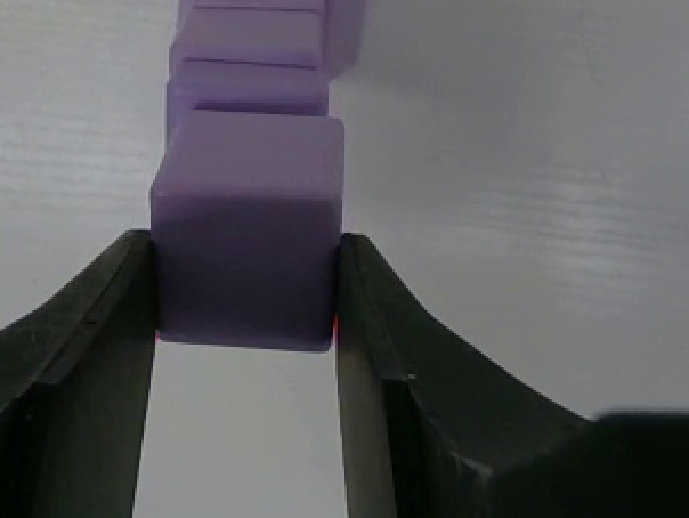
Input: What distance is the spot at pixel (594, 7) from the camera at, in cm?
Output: Approx. 25.4 centimeters
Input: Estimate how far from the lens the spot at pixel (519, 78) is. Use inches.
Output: Approx. 10.4 inches
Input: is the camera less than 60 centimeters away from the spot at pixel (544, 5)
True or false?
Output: True
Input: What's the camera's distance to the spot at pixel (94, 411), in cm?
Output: Approx. 9.7 centimeters
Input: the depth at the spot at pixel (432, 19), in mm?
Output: Approx. 254 millimeters
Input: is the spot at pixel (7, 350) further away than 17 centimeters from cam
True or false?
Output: False
